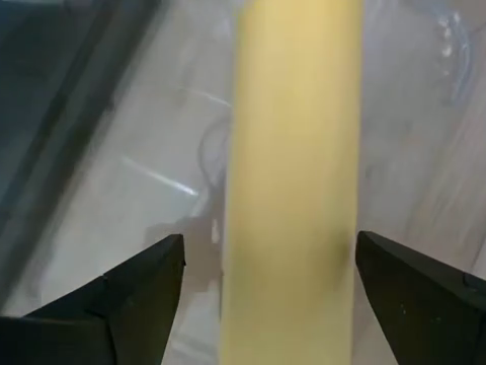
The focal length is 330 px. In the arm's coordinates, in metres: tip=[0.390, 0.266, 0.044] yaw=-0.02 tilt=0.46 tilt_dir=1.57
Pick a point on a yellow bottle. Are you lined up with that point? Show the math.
Yellow bottle: at (292, 152)
Where the gripper would land: (267, 241)
Error right in the image: about 0.009 m
Error up in the image: about 0.031 m
Image right, in the arm's axes = (cos(yaw), sin(yaw)) = (cos(-0.02), sin(-0.02)) = (1.000, -0.020)
Image up, in the arm's axes = (-sin(yaw), cos(yaw)) = (0.020, 1.000)
Move = error right * image right + error up * image up = 0.009 * (1.000, -0.020) + 0.031 * (0.020, 1.000) = (0.010, 0.031) m
Target = tip + move = (0.390, 0.266) + (0.010, 0.031) = (0.400, 0.297) m
Length of the move = sqrt(0.010^2 + 0.031^2) = 0.033 m
Lined up (within 0.02 m)? 0.033 >= 0.02, so no
